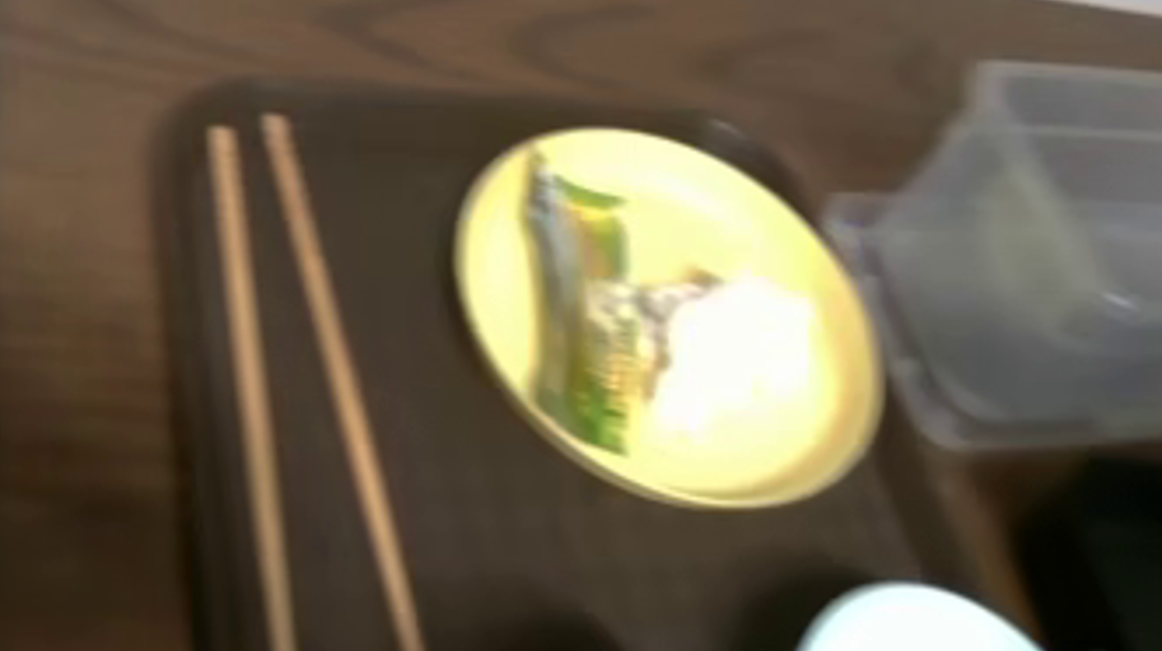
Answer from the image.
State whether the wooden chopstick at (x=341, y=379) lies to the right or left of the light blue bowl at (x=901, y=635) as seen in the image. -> left
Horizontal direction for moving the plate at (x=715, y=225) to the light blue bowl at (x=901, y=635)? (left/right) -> right
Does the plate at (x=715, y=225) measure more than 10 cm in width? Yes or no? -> yes
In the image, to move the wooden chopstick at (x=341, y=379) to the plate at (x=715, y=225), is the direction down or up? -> up
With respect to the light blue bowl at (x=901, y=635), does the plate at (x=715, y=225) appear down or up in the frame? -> up
